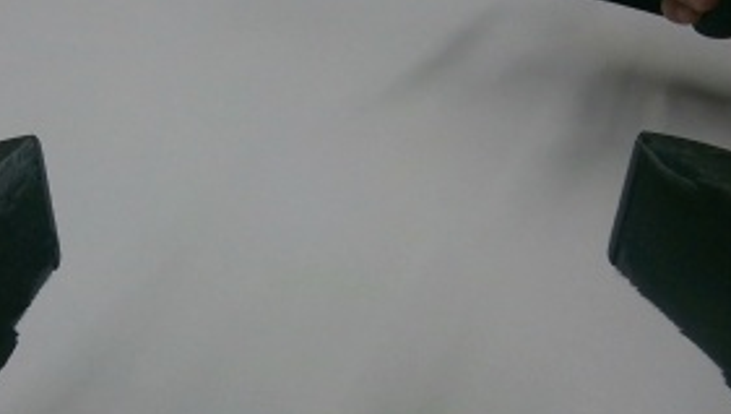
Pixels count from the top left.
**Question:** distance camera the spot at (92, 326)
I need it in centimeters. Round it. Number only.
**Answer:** 18

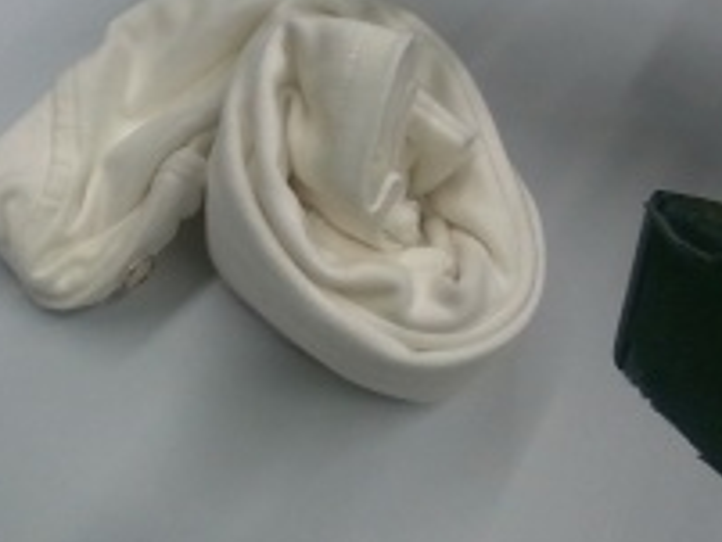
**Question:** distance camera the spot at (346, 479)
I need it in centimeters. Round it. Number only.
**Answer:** 21

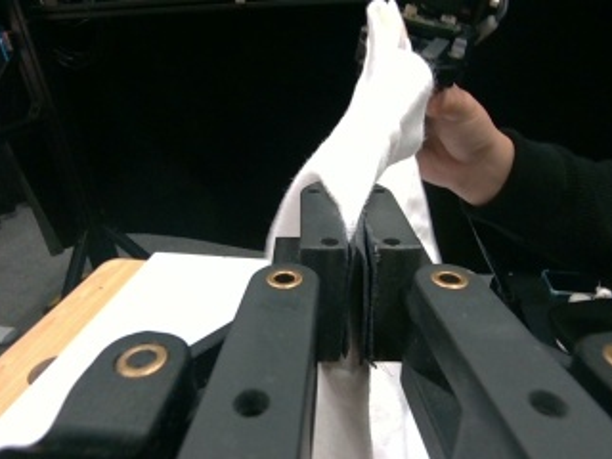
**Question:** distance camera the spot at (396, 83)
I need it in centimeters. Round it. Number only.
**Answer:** 13

